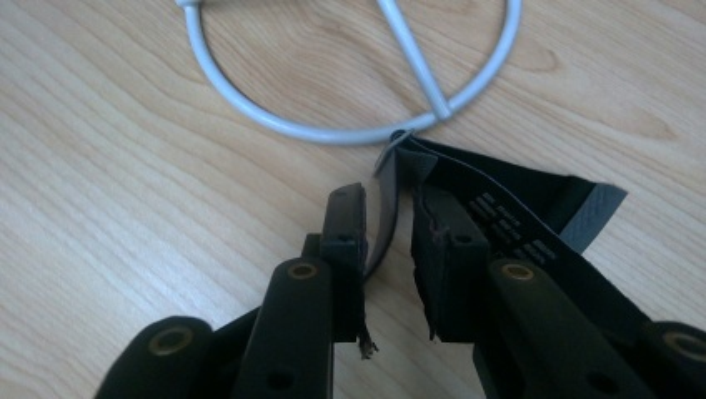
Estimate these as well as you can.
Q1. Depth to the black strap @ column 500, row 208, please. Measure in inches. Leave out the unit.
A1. 3.8

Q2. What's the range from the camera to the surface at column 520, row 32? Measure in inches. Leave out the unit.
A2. 5.8

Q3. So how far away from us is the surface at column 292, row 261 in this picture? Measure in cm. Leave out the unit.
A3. 7.5

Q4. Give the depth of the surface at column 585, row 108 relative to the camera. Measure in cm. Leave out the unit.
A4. 14.2

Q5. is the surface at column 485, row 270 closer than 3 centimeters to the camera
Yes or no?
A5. No.

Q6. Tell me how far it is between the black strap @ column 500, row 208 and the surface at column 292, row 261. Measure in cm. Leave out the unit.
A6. 5.7

